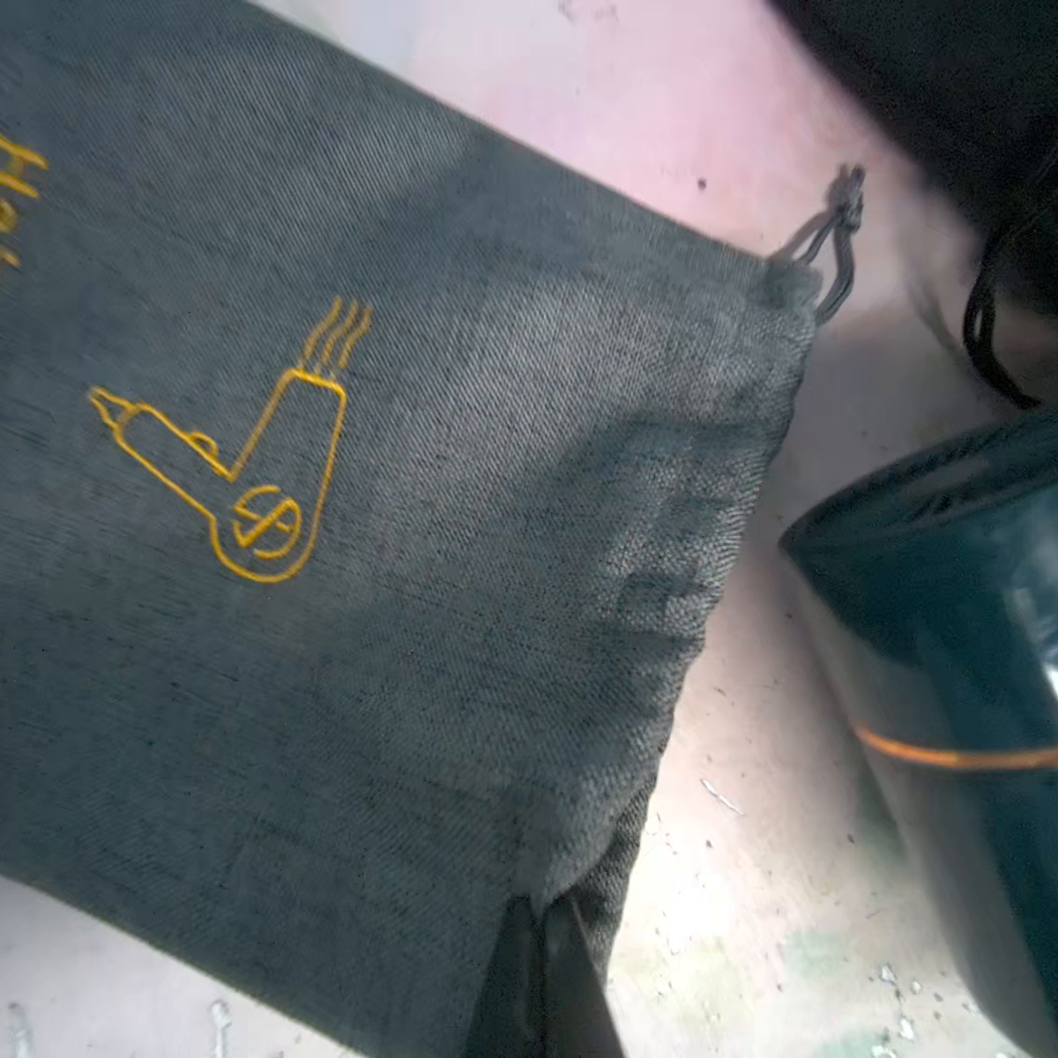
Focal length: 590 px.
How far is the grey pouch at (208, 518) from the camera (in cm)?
13.8
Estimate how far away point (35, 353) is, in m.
0.14
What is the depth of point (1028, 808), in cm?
10.1
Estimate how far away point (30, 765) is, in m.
0.14
